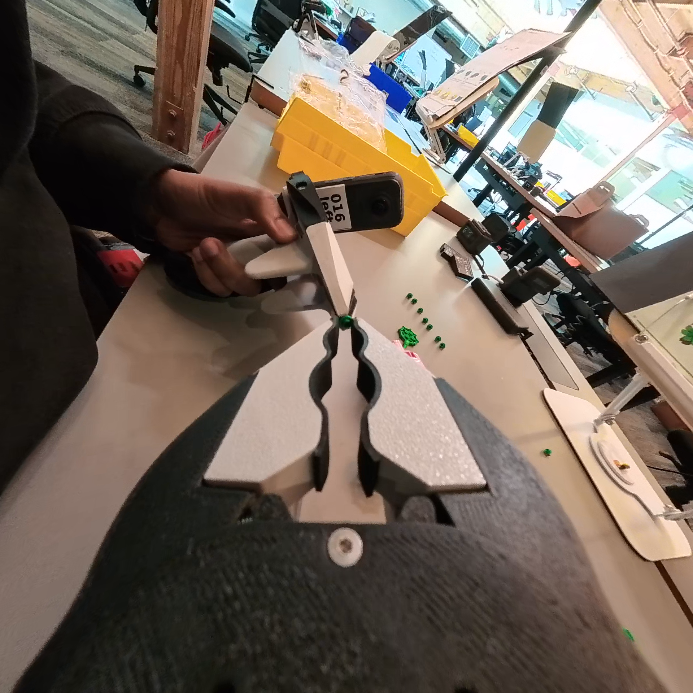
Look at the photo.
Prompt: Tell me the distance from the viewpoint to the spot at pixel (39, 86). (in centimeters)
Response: About 19.7 centimeters.

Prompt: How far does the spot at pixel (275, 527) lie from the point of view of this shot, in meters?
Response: About 0.052 meters.

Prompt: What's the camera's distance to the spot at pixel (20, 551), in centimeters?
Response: About 12.3 centimeters.

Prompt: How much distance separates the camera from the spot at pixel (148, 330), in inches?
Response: About 8.2 inches.

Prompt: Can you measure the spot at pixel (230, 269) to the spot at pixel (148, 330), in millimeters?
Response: About 73 millimeters.

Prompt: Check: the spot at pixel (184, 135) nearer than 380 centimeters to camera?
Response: Yes.

